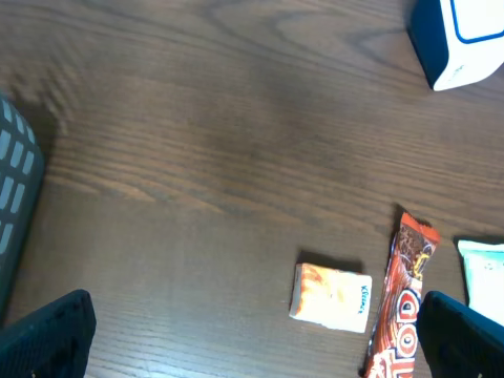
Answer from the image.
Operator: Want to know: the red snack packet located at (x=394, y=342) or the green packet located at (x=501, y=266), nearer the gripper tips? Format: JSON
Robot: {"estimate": "red snack packet"}
